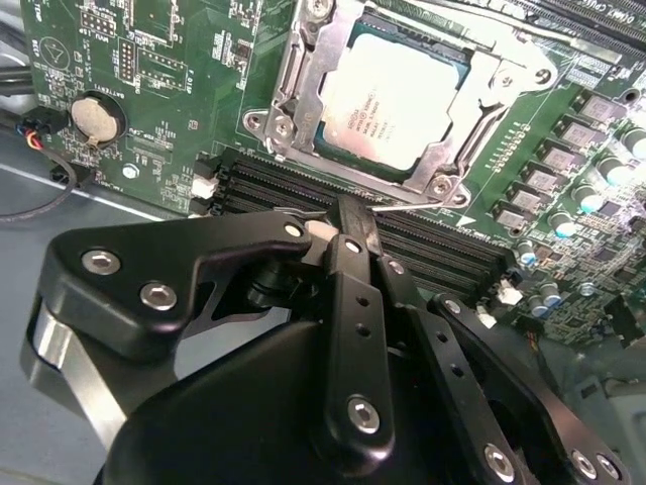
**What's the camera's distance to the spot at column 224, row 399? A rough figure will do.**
approximately 6 centimetres

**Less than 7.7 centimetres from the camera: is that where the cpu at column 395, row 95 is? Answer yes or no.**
no

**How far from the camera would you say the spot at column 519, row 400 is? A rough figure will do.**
approximately 9 centimetres

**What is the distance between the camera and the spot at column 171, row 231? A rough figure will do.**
approximately 9 centimetres

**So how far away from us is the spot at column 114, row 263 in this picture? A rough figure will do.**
approximately 7 centimetres

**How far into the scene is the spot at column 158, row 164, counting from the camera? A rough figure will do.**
approximately 19 centimetres

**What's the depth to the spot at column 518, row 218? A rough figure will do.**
approximately 17 centimetres

